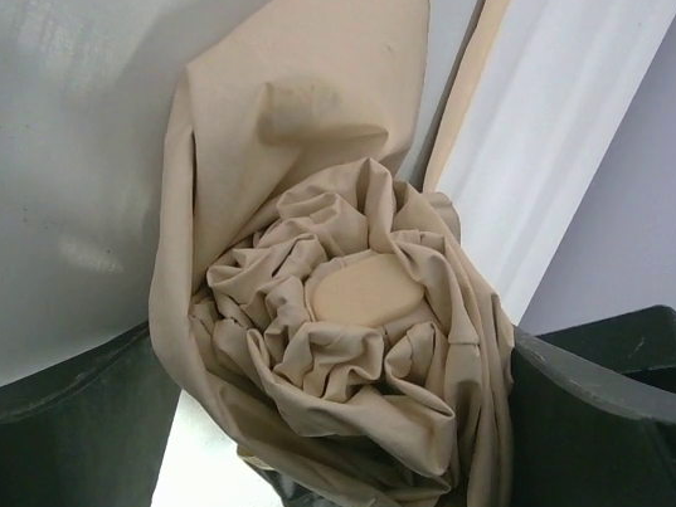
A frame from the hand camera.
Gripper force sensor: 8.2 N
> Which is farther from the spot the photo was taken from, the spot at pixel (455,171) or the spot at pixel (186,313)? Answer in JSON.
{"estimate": "spot at pixel (455,171)"}
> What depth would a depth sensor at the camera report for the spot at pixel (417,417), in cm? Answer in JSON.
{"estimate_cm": 9.5}
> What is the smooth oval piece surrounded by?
Crumpled, folded tan material
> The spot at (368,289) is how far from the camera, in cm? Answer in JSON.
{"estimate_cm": 10.5}
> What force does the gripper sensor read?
The gripper force sensor reads 8.2 N.
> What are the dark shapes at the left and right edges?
The gripper's fingers
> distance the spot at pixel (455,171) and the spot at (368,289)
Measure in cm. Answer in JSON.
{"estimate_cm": 18.1}
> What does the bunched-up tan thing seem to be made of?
It seems to be made of thin, smooth fabric.
